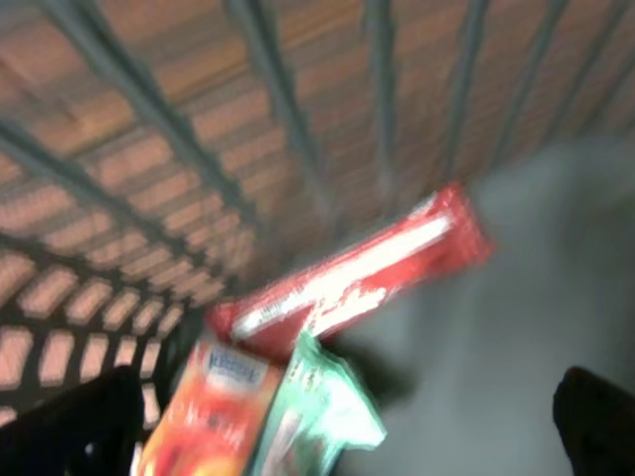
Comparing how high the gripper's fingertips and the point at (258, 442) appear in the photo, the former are higher.
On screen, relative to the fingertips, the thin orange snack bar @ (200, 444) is lower.
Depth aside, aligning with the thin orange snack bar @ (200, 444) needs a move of 75 mm left and 123 mm down.
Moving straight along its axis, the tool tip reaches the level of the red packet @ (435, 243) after 179 mm.
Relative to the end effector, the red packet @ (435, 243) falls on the right.
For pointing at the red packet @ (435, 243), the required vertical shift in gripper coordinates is down.
